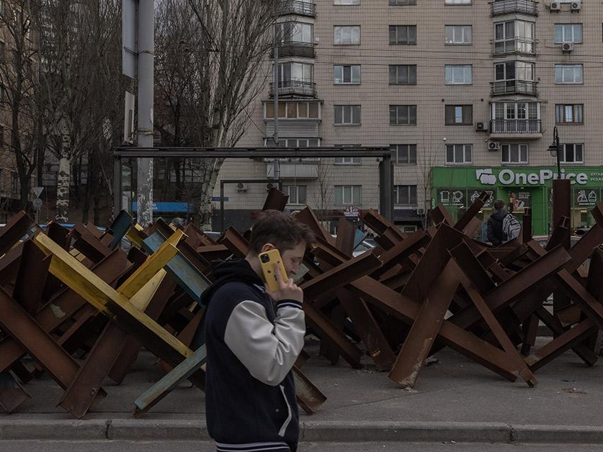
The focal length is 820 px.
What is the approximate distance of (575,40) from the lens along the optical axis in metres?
52.8

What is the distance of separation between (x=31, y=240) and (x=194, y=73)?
30628 millimetres

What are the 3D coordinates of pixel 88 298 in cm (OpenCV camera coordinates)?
(-150, 51, 572)

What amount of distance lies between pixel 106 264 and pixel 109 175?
40792 millimetres

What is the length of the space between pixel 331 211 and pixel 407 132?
1613 inches

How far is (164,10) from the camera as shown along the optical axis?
38.0 m

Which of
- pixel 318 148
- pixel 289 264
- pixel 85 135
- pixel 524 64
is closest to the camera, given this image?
pixel 289 264

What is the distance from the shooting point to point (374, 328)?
7770mm

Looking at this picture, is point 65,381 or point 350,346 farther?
point 350,346

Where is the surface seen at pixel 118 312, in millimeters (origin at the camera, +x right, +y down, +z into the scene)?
(-1310, 616, 5817)

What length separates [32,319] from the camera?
20.2ft

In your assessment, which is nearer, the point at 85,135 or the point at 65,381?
the point at 65,381

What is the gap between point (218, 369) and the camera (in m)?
2.93

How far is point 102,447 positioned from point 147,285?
1.23 m

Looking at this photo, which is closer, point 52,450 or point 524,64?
point 52,450

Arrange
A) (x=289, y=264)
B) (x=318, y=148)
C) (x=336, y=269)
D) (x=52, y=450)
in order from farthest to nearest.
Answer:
(x=318, y=148)
(x=336, y=269)
(x=52, y=450)
(x=289, y=264)

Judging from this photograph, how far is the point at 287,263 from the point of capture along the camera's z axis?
307 cm

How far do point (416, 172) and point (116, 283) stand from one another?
150 feet

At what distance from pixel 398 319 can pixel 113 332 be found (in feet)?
9.62

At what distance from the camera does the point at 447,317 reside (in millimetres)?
8832

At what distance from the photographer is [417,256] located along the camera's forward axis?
28.4ft

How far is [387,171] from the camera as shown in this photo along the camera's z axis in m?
12.5

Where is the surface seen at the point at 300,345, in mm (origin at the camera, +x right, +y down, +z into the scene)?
(-3, 410, 2812)
